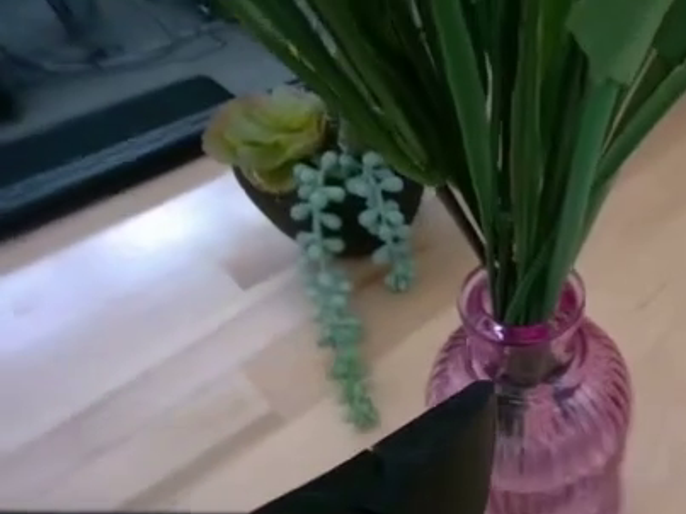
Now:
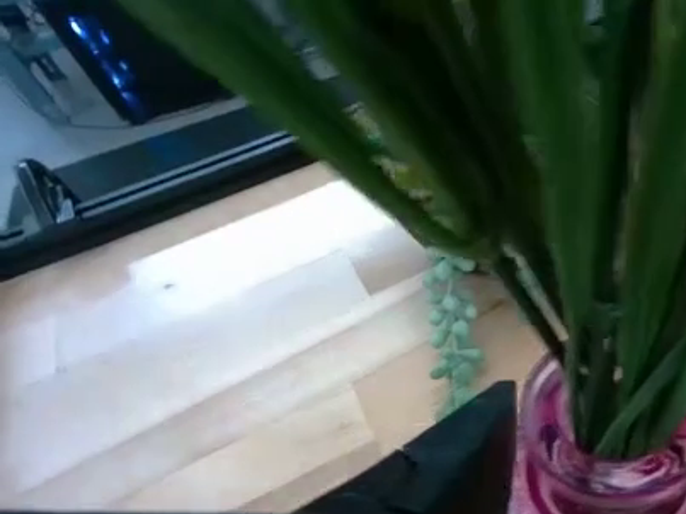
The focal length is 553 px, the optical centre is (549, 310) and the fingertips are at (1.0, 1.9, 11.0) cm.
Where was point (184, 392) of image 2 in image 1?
[66, 403]
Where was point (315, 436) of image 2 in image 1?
[212, 417]
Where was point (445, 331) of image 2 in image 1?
[323, 306]
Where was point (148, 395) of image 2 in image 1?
[27, 411]
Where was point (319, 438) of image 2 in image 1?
[216, 418]
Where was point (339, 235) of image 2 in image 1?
[201, 241]
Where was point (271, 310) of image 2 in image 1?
[144, 317]
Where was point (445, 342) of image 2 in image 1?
[325, 316]
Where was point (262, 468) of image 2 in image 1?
[165, 453]
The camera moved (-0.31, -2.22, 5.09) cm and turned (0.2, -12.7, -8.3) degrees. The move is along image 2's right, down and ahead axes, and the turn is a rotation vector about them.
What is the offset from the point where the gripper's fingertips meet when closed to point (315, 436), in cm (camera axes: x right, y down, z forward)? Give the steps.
Match in image 1: (212, 417)
Lens distortion: small
Corrected for the turn = (212, 417) rotated by (-0.2, 12.7, 8.3) degrees = (351, 372)
Parallax in y = 372 - 436 = -64 px
Pixels from centre = 372 - 310 = 62 px
Depth = (focal length × move down - pixels from centre × move ahead) / parallax = (553 × (-2.22) - 62 × 5.09) / (-64) = (-1227.66 - 315.58) / (-64) = -1543.24 / (-64) = 24.1 cm
Right of the camera = (x - centre x) × depth / focal length = (315 - 549) × 24.1 / 553 = -10.2 cm
Down from the camera = (y - centre y) × depth / focal length = (436 - 310) × 24.1 / 553 = 5.5 cm
Offset = (right, down, depth) - fingertips = (-10.2, 5.5, 24.1) - (1.0, 1.9, 11.0) = (-11.2, 3.6, 13.1) cm
Between the fingers? no
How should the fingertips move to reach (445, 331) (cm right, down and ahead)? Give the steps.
Match in image 1: (323, 306)
Lens distortion: small
Corrected for the turn = (323, 306) rotated by (-0.2, 12.7, 8.3) degrees = (458, 286)
Parallax in y = 286 - 331 = -45 px
Pixels from centre = 286 - 310 = -24 px
Depth = (focal length × move down - pixels from centre × move ahead) / parallax = (553 × (-2.22) - (-24) × 5.09) / (-45) = (-1227.66 - (-122.16)) / (-45) = -1105.5 / (-45) = 24.6 cm
Right of the camera = (x - centre x) × depth / focal length = (445 - 549) × 24.6 / 553 = -4.6 cm
Down from the camera = (y - centre y) × depth / focal length = (331 - 310) × 24.6 / 553 = 0.9 cm
Offset = (right, down, depth) - fingertips = (-4.6, 0.9, 24.6) - (1.0, 1.9, 11.0) = (-5.6, -1.0, 13.6) cm
Between the fingers? no
